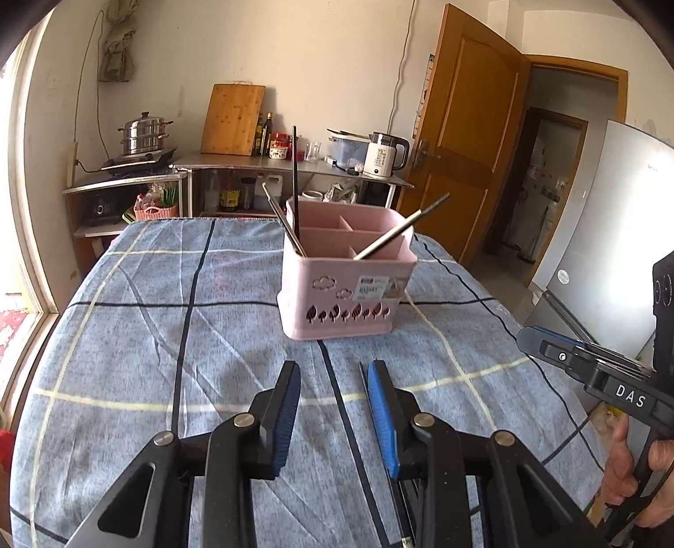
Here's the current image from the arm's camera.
Question: Given the point at (337, 404) and the point at (397, 454), return the one farther from the camera.
[a] the point at (397, 454)
[b] the point at (337, 404)
Answer: b

Question: Determine whether the point at (518, 188) or the point at (322, 116) is closer to the camera.
[a] the point at (322, 116)
[b] the point at (518, 188)
Answer: a

Question: Need depth of the point at (497, 441) from the camera.
[a] 32 mm
[b] 58 mm
Answer: b

Question: Could you estimate how far the point at (487, 313) is from the camera?
[a] 980 mm
[b] 663 mm
[c] 448 mm
Answer: c

Question: Could you check if the point at (482, 376) is closer to the camera than 700 mm?
[a] Yes
[b] No
Answer: a

Question: Estimate how far the point at (397, 454) lies from the point at (337, 404) in the physical scene.
[a] 343 mm
[b] 73 mm
[c] 205 mm
[d] 123 mm
Answer: c

